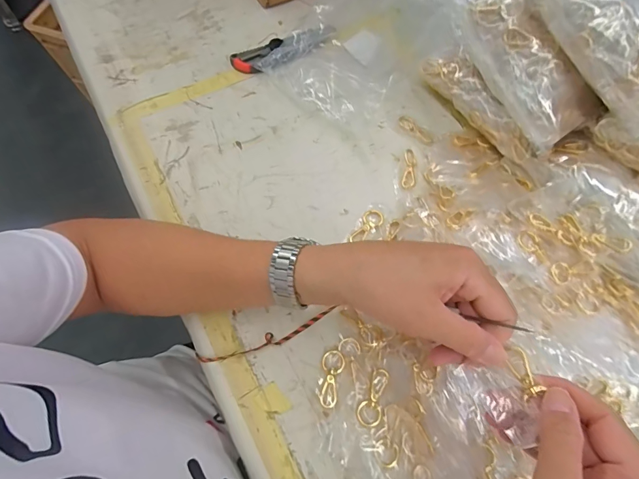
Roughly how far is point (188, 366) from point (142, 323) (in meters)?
0.12

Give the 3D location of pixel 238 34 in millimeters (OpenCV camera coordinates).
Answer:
(-114, -290, 546)

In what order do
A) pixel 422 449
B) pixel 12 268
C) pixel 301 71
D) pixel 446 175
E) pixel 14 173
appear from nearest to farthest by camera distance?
1. pixel 12 268
2. pixel 422 449
3. pixel 446 175
4. pixel 301 71
5. pixel 14 173

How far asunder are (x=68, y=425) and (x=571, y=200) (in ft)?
1.54

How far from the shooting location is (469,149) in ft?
1.51

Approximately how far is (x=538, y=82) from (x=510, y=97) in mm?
28

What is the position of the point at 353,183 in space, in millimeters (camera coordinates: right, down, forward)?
(40, -67, 454)

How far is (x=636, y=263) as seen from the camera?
1.220 ft

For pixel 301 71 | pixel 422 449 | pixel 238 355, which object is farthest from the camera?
pixel 301 71

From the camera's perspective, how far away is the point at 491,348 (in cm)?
27.2

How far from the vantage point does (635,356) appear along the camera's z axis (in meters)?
0.34

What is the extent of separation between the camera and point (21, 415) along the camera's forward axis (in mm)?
203

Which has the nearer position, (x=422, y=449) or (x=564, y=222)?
(x=422, y=449)

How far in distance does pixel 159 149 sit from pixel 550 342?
0.45m

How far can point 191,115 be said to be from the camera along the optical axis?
0.49 meters

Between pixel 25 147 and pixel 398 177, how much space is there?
1.71 meters

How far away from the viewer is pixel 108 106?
0.48 m

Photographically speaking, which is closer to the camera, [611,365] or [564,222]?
[611,365]

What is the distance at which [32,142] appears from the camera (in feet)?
5.10

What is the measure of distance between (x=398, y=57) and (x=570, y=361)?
39.3 cm

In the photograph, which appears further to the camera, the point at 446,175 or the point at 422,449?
the point at 446,175

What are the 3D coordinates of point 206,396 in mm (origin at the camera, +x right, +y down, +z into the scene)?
(-129, 180, 442)

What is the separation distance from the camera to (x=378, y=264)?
0.876ft
